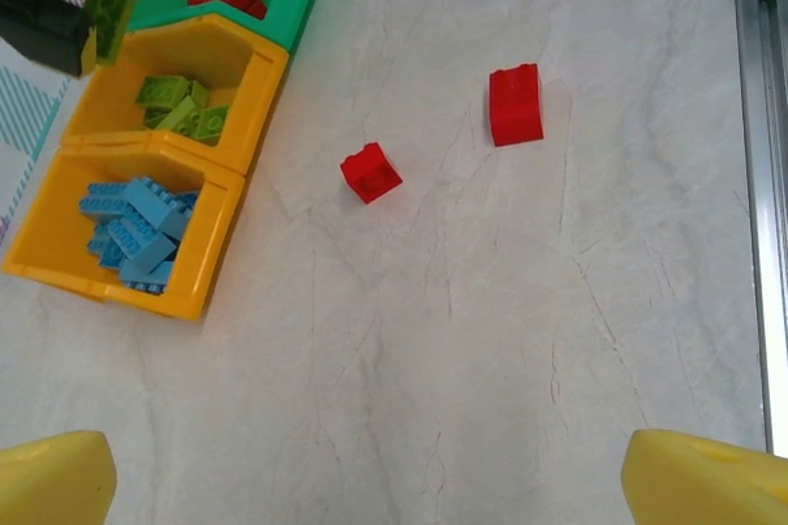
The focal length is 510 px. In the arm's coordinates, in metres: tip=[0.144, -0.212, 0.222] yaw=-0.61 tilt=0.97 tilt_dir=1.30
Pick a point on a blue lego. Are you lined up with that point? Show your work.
Blue lego: at (143, 244)
Spot straight below the gripper: (542, 483)
Gap right in the picture ~ -0.261 m
Gap up in the picture ~ 0.174 m
Picture right, in the arm's axes = (cos(yaw), sin(yaw)) = (cos(-0.61), sin(-0.61)) = (0.820, -0.573)
Picture up, in the arm's axes = (-sin(yaw), cos(yaw)) = (0.573, 0.820)
Move = gap right * picture right + gap up * picture up = -0.261 * (0.820, -0.573) + 0.174 * (0.573, 0.820) = (-0.114, 0.292) m
Target = tip + move = (0.144, -0.212) + (-0.114, 0.292) = (0.030, 0.080) m
Length of the move = sqrt((-0.114)**2 + 0.292**2) = 0.313 m
Lined up (within 0.02 m)? 0.313 >= 0.02, so no
